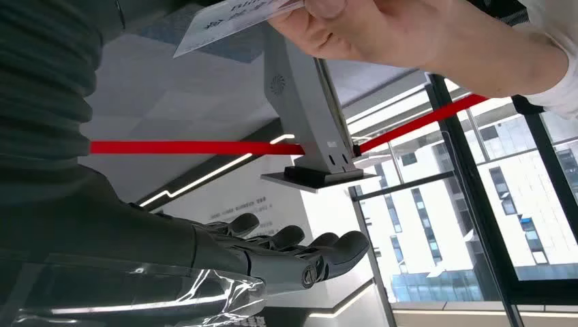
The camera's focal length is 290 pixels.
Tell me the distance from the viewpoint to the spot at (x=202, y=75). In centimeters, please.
approximately 208.9 centimeters
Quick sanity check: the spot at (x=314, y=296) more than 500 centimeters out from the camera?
no
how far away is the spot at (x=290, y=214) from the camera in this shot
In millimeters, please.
approximately 3289 millimeters
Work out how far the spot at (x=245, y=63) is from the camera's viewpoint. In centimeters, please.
approximately 207.4 centimeters
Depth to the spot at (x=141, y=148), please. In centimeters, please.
approximately 84.1 centimeters
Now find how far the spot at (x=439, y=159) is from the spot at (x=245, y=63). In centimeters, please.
approximately 261.3 centimeters
